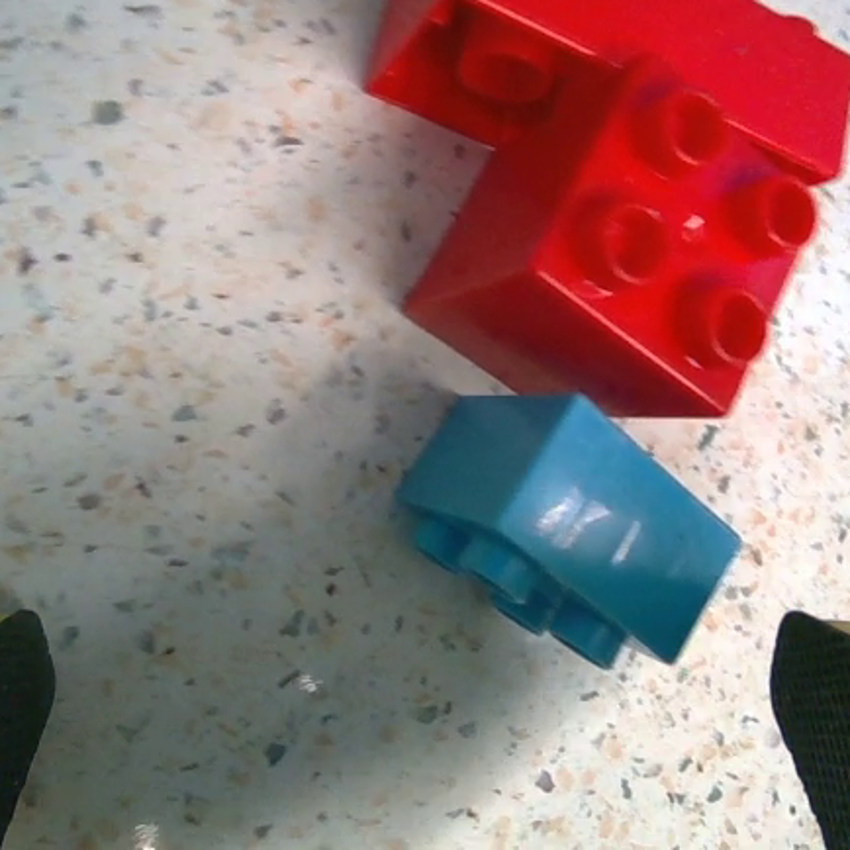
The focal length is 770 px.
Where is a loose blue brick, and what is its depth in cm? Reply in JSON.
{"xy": [568, 529], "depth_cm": 8.9}
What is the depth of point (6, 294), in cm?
9.7
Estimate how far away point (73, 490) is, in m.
0.099
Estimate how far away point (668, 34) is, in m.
0.097
